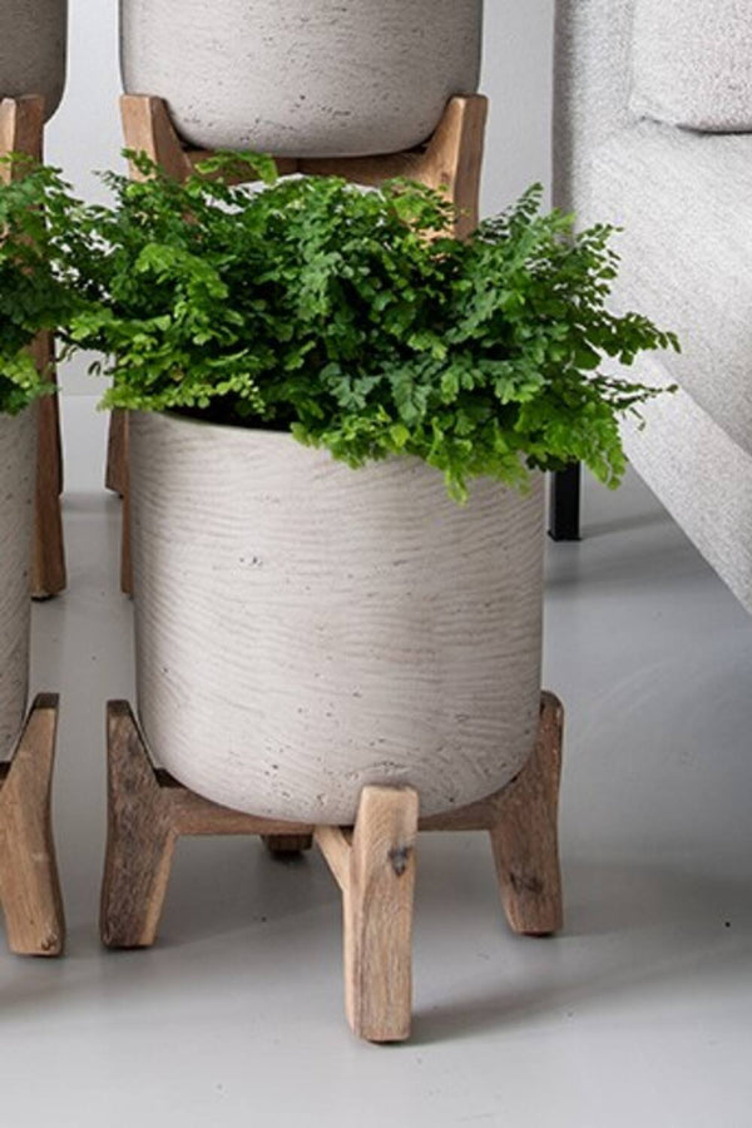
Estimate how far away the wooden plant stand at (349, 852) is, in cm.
237.8
